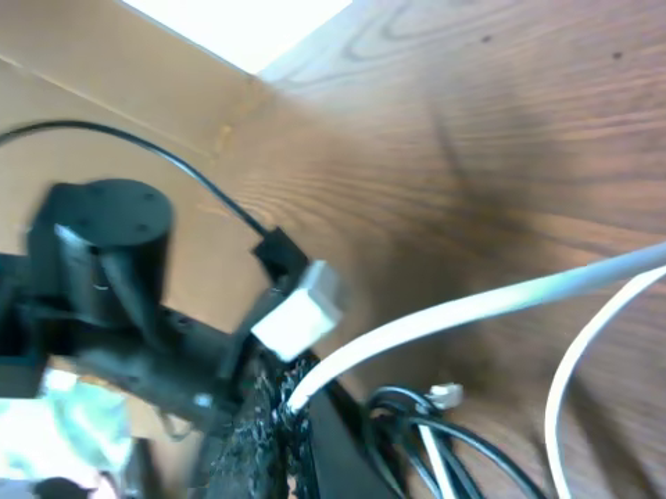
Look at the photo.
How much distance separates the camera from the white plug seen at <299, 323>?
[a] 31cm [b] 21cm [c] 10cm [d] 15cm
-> [b] 21cm
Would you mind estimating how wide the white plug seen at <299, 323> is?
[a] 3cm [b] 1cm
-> [a] 3cm
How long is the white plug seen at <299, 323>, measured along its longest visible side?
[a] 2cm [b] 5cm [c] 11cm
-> [b] 5cm
